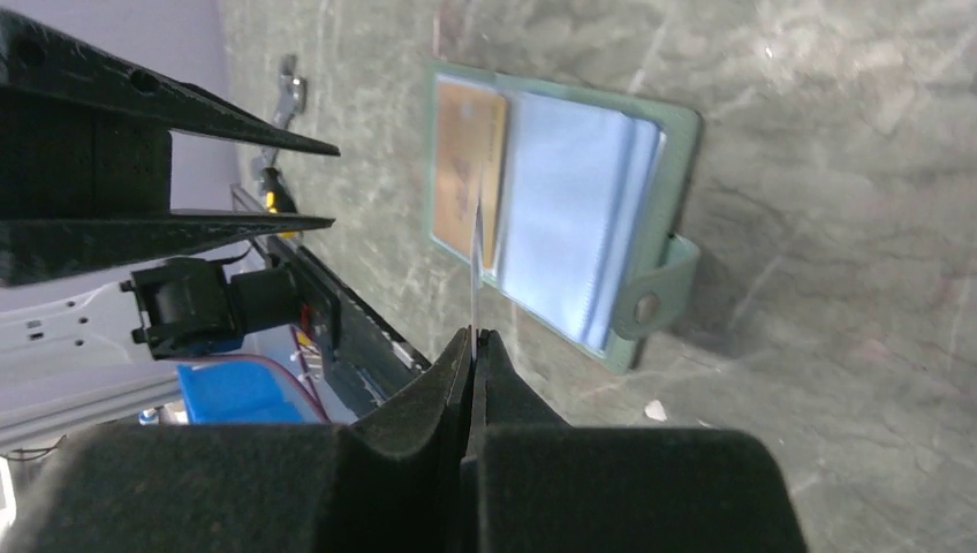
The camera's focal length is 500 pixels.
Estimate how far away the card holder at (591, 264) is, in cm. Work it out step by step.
Actual size ≈ 9.9 cm
Edge pixels: (535, 317), (578, 88)
Size in pixels = √((578 − 535)² + (317 − 88)²) = 233 px
Distance = focal length × actual size ÷ size in pixels = 500 × 9.9 ÷ 233 = 21.2 cm
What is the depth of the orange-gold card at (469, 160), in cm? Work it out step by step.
Actual size ≈ 8.8 cm
Edge pixels: (467, 255), (472, 86)
Size in pixels = √((472 − 467)² + (255 − 86)²) = 169 px
Distance = focal length × actual size ÷ size in pixels = 500 × 8.8 ÷ 169 = 26.0 cm
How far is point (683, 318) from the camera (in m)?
0.181
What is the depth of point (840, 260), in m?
0.138
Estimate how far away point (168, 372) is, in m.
0.717
